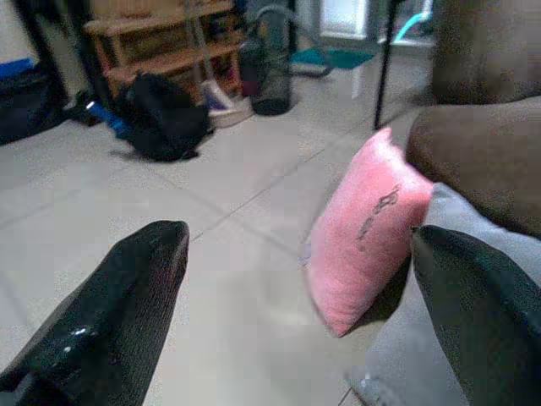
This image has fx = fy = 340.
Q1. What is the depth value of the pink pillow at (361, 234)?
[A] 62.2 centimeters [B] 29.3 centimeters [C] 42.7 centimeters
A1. [A] 62.2 centimeters

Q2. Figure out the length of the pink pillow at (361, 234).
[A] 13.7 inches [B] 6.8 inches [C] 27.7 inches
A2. [A] 13.7 inches

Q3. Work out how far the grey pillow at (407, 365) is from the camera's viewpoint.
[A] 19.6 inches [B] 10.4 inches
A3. [A] 19.6 inches

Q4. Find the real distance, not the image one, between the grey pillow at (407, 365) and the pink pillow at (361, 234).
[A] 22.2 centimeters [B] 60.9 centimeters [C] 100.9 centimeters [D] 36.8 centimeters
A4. [A] 22.2 centimeters

